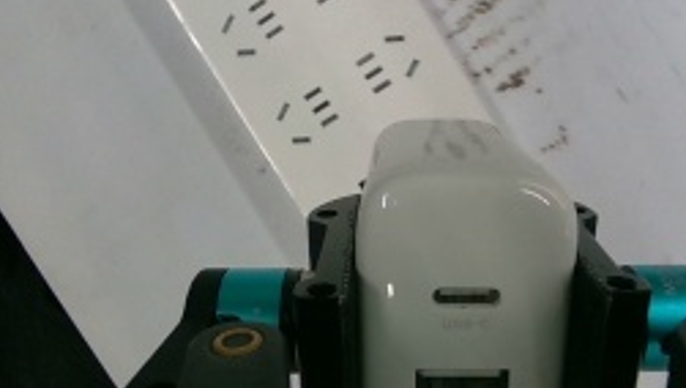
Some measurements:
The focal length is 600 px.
(1) Check: the white USB charger near (x=460, y=342) nearer than 2 inches to camera?
Solution: no
(2) What's the z-distance of pixel (x=640, y=80) from the camera? Report lengths in inches. Number only.
Solution: 10
(3) What's the depth of pixel (x=64, y=94) in this frame? Report lengths in inches. Number only.
Solution: 11
(4) What distance separates pixel (x=9, y=42) from the camera? Report lengths in inches. Number only.
Solution: 11
(5) Compared with pixel (x=110, y=310), is pixel (x=17, y=348) closer to the camera?
Solution: no
(6) Camera-to-pixel (x=550, y=23) range? Report lengths in inches. Number only.
Solution: 10
(7) Find the distance between pixel (x=77, y=170) and the camera. Report lengths in inches. Number only.
Solution: 11
